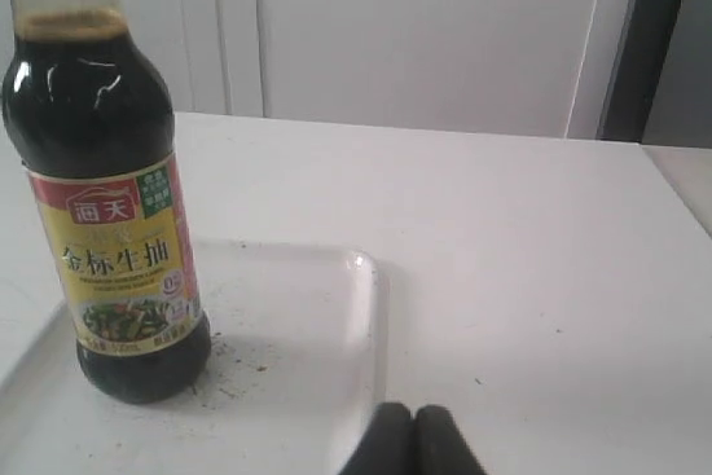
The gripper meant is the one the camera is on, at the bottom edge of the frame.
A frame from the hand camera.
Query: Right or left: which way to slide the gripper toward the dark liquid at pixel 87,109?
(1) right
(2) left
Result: 2
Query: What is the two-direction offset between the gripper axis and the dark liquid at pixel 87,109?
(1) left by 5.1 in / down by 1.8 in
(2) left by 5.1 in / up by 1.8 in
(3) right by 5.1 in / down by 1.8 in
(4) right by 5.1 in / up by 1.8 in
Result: 2
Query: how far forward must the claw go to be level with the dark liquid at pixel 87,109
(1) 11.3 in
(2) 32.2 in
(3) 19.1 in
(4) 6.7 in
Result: 4
